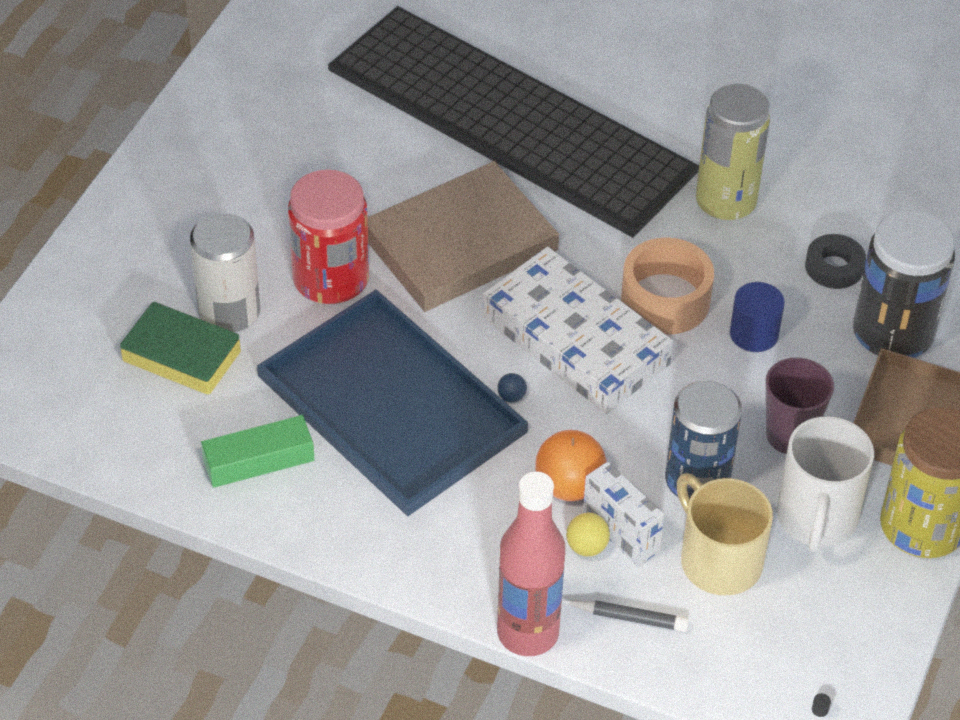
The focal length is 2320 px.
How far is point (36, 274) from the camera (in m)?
2.504
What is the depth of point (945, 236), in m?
2.359
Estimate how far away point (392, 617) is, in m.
2.244
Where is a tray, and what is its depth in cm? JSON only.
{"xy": [392, 401], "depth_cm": 239.6}
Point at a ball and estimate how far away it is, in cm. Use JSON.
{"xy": [512, 387], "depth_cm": 237.9}
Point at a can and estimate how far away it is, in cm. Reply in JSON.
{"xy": [225, 271], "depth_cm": 237.6}
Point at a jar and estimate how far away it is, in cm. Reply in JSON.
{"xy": [904, 283], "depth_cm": 234.8}
